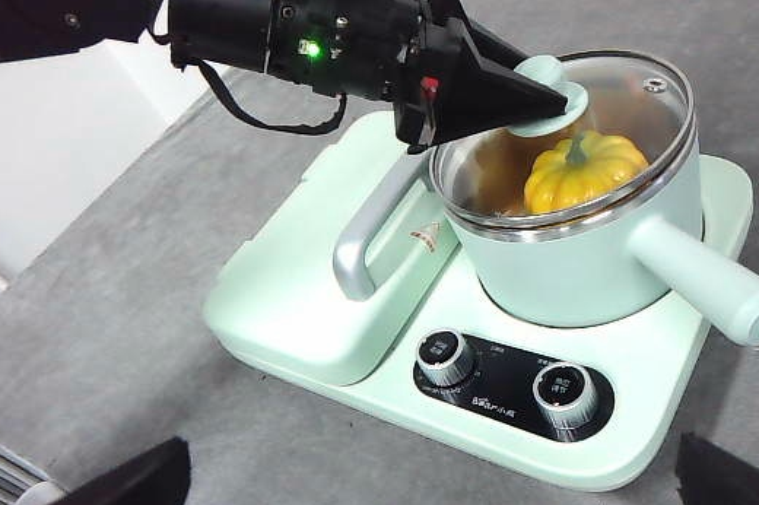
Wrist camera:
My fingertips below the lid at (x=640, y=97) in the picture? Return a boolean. True.
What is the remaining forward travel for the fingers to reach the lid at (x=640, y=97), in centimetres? 30.7 centimetres forward.
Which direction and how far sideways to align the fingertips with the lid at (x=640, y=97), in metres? Something like 0.124 metres to the right.
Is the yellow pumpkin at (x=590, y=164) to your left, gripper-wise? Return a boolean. False
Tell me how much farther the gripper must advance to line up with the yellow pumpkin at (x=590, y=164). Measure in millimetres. The yellow pumpkin at (x=590, y=164): 315 millimetres.
